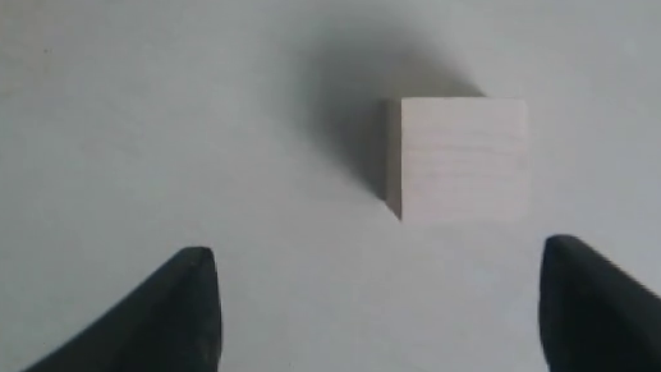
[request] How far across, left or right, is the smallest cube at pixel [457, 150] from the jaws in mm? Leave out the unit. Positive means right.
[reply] +26
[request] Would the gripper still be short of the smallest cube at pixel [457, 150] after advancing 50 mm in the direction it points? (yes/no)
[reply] Yes.
